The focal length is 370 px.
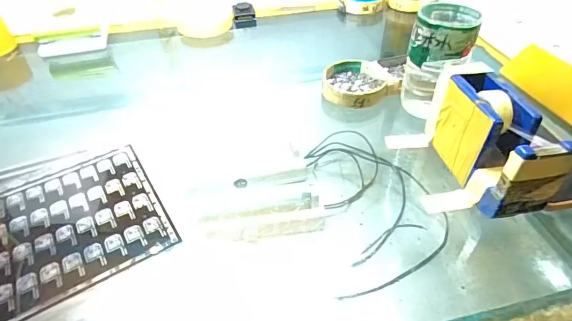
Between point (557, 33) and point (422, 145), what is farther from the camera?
point (557, 33)

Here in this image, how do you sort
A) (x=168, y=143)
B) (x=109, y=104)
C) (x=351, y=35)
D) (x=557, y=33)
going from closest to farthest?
(x=557, y=33), (x=351, y=35), (x=109, y=104), (x=168, y=143)

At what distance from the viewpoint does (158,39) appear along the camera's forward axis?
0.718 m

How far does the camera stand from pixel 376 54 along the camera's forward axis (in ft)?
2.563

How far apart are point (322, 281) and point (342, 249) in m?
0.054

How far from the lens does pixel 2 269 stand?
0.299 meters

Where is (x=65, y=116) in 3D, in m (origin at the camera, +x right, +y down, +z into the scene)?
(-0.491, -0.099, 0.826)

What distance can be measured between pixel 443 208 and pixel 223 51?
0.570 meters

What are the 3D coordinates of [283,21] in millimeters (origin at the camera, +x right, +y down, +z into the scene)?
(-5, -272, 724)

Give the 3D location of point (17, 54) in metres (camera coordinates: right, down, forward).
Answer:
(-0.451, -0.179, 0.623)

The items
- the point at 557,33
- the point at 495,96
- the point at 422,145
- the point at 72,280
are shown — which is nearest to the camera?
the point at 72,280

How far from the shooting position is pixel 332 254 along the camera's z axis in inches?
20.43

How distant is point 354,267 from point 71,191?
357mm

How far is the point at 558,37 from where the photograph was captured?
0.469 meters

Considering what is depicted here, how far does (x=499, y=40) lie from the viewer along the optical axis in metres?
0.552

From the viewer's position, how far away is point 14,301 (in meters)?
0.278

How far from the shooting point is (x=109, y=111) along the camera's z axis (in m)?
0.865

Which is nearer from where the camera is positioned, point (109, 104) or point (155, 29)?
point (155, 29)

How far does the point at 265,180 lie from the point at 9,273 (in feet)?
1.160

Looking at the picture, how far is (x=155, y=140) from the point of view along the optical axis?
0.956 metres

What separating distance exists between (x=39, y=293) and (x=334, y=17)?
661mm

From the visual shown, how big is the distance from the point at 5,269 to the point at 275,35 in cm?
59.3

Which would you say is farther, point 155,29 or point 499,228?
point 155,29
